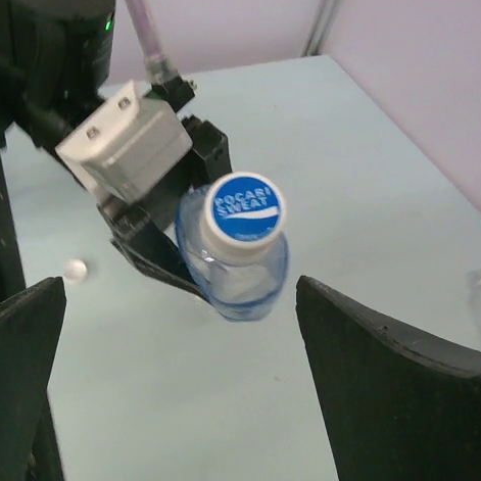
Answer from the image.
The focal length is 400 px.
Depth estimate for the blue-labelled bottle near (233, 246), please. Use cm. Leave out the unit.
13.3

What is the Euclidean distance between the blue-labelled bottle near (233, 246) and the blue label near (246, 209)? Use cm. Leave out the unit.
1.3

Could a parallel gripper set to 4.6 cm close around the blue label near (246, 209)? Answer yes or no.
yes

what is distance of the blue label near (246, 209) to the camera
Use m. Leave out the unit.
0.134

